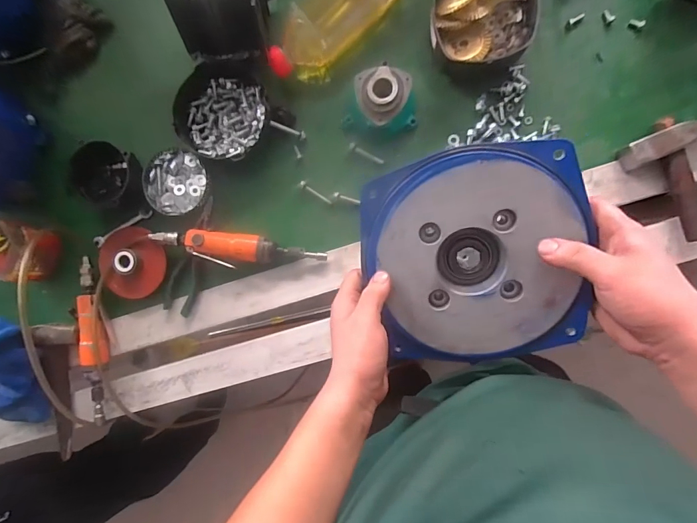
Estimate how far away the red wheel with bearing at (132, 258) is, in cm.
62.2
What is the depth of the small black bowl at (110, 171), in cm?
60.3
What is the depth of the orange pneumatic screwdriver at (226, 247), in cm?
60.0
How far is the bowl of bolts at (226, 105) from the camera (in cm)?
58.2
